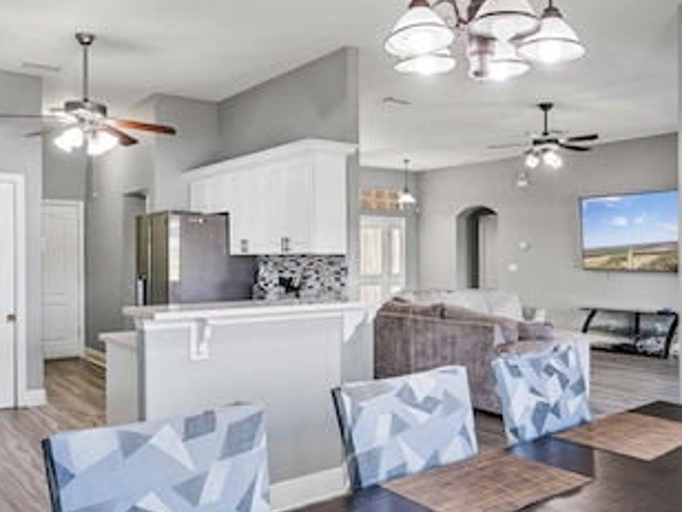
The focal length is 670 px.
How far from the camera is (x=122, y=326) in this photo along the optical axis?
28.5 feet

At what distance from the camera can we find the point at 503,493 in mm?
1605

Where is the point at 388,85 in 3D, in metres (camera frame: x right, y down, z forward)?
(0.49, -1.68, 6.63)

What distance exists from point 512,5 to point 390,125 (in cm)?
680

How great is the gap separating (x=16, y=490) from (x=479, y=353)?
354 cm

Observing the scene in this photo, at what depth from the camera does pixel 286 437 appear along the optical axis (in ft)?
12.6

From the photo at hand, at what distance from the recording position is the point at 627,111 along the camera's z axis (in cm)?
769

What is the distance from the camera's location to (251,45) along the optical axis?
17.9 ft

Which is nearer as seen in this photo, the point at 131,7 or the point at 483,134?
the point at 131,7

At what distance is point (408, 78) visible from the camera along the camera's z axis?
6407 millimetres

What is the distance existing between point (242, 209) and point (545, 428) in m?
4.65

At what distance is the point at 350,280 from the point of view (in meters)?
5.76

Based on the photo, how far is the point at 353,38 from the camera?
5.28m

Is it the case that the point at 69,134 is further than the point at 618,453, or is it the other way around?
the point at 69,134

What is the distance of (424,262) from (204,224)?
6.87m

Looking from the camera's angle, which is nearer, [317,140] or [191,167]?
[317,140]

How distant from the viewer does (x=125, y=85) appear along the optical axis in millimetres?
6792

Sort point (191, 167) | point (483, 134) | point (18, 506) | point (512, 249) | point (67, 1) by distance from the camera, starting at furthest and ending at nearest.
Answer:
point (512, 249)
point (483, 134)
point (191, 167)
point (67, 1)
point (18, 506)

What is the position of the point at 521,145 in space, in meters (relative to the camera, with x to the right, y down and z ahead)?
(2.74, -1.66, 9.96)

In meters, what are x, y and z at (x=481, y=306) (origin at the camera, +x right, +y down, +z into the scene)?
(1.74, 0.63, 8.12)

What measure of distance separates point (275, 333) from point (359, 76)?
322cm

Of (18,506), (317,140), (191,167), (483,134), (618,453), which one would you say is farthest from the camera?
(483,134)

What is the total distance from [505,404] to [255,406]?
2.97 feet
